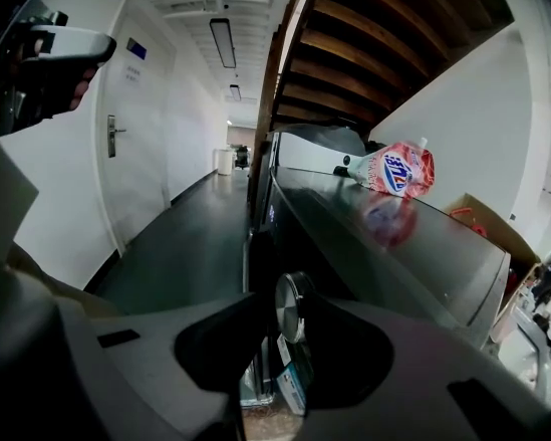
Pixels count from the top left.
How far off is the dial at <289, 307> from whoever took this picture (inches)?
Roughly 5 inches.
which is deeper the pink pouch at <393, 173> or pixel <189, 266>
Pixel <189, 266> is the more distant one.
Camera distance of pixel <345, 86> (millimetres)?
The camera is 1057 millimetres from pixel <345, 86>.
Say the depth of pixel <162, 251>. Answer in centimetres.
About 119 centimetres.
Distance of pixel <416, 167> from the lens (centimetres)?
The depth is 33 centimetres.
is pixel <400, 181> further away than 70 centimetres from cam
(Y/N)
N
